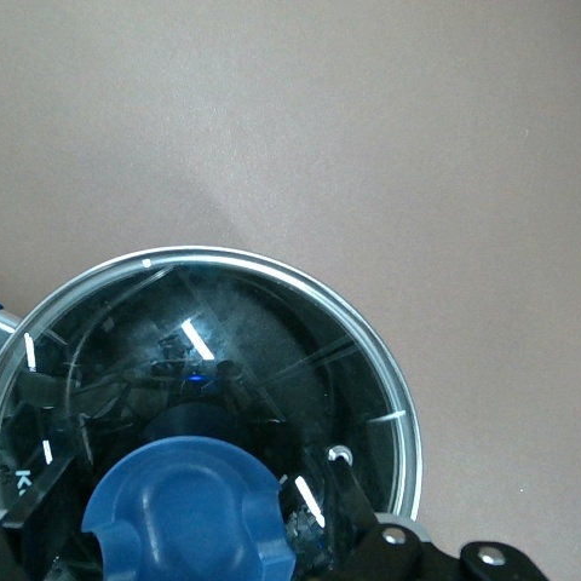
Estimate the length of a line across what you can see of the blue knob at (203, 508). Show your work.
Actual span ≈ 5.4 cm
Opposite edges: (86, 508), (279, 508)
Span in pixels = 279 − 86 = 193 px
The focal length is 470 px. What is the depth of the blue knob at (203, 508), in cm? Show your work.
Distance = focal length × actual span / span in pixels = 470 × 5.4 / 193 = 13.2 cm
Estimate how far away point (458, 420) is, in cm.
26.6
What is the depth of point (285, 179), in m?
0.256
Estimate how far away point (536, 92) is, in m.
0.256
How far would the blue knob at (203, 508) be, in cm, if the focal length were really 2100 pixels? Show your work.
Distance = focal length × actual span / span in pixels = 2100 × 5.4 / 193 = 58.8 cm
